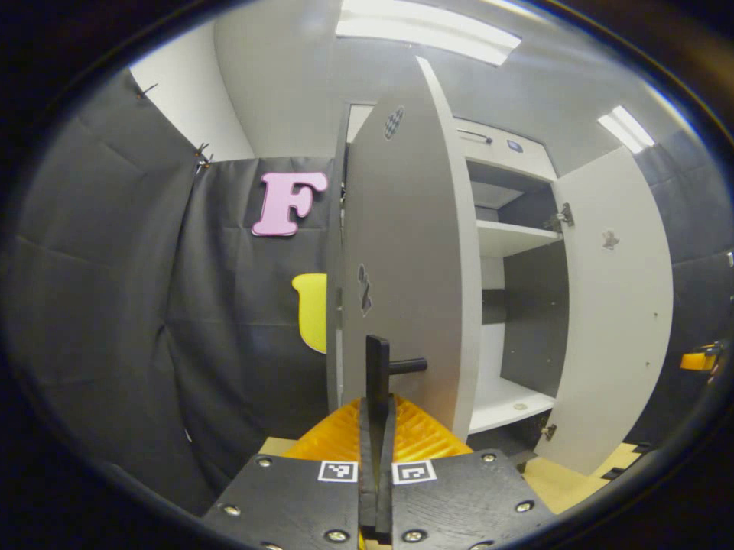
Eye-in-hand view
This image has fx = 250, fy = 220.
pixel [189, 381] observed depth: 29.2 centimeters
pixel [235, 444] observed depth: 28.9 centimeters
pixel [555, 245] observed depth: 21.3 centimeters
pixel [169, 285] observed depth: 30.7 centimeters
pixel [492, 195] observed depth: 26.3 centimeters
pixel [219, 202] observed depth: 35.2 centimeters
